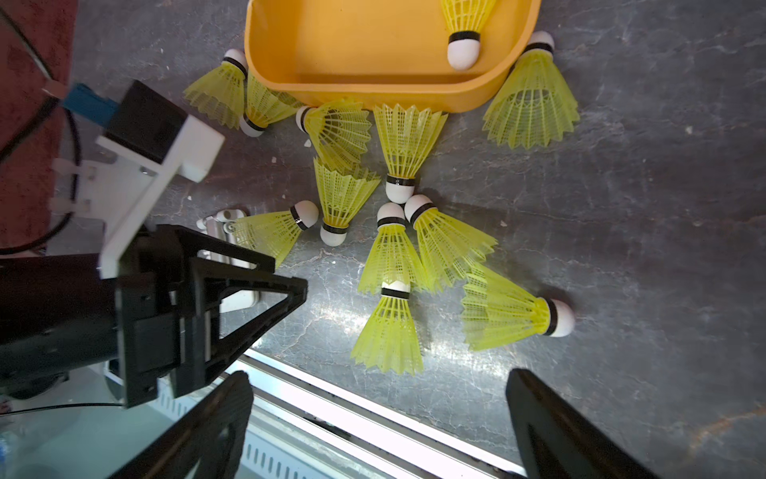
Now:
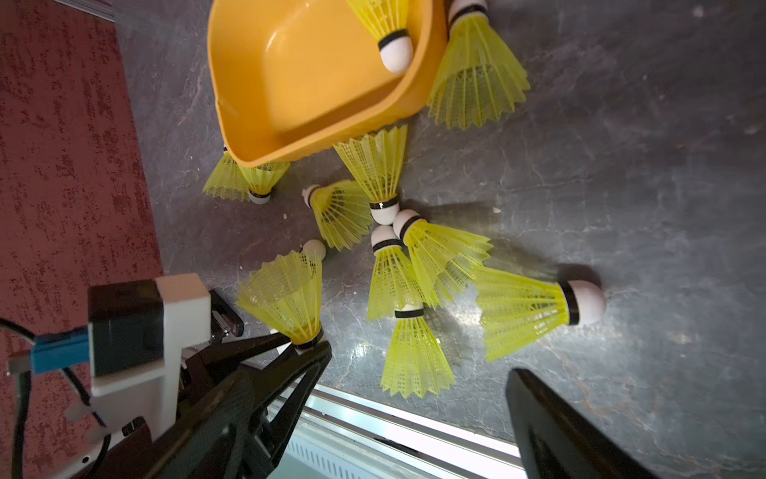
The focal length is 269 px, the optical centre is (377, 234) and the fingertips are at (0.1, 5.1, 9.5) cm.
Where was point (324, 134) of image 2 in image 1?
[369, 89]
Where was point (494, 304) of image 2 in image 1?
[481, 304]
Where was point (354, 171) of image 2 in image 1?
[386, 137]
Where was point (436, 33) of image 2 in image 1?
[521, 50]
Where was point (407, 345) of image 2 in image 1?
[389, 323]
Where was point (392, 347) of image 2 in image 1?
[372, 322]
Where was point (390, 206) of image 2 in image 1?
[407, 186]
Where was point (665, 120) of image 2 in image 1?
[648, 197]
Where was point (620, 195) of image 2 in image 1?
[602, 242]
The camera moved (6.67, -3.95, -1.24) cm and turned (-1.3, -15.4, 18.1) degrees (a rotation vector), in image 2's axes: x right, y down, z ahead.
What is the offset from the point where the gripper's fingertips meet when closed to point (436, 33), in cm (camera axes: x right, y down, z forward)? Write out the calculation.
In image 1: (521, 50)
Lens distortion: small
Without the rotation = (521, 50) rotated by (1.3, 15.4, -18.1) degrees = (549, -48)
Shift in x = 549 − 436 = 113 px
Pixels from centre = 549 − 377 = 172 px
Depth = (focal length × move right − pixels from centre × move ahead) / shift = (269 × 6.67 − 172 × (-1.24)) / 113 = (1794.23 − (-213.28)) / 113 = 2007.51 / 113 = 17.8 cm
Right of the camera ≈ 3.9 cm
Down from the camera ≈ -12.4 cm
From the fingertips = (right, down, depth) − fingertips = (3.9, -12.4, 17.8) − (0.1, 5.1, 9.5) = (3.8, -17.5, 8.3) cm
Between the fingers? no
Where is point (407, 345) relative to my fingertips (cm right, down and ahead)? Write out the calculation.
In image 1: (389, 323)
Lens distortion: small
Without the rotation = (389, 323) rotated by (1.3, 15.4, -18.1) degrees = (491, 301)
Shift in x = 491 − 407 = 84 px
Pixels from centre = 491 − 377 = 114 px
Depth = (focal length × move right − pixels from centre × move ahead) / shift = (269 × 6.67 − 114 × (-1.24)) / 84 = (1794.23 − (-141.36)) / 84 = 1935.59 / 84 = 23.0 cm
Right of the camera ≈ 2.5 cm
Down from the camera ≈ 8.9 cm
From the fingertips = (right, down, depth) − fingertips = (2.5, 8.9, 23.0) − (0.1, 5.1, 9.5) = (2.4, 3.8, 13.5) cm
Between the fingers? no
